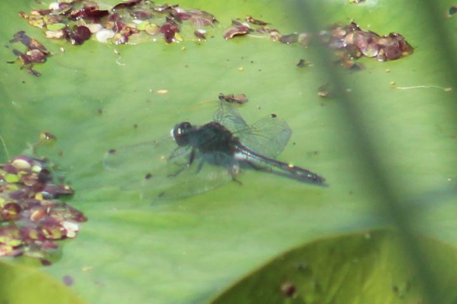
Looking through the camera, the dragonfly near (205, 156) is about 21.5 centimetres away.
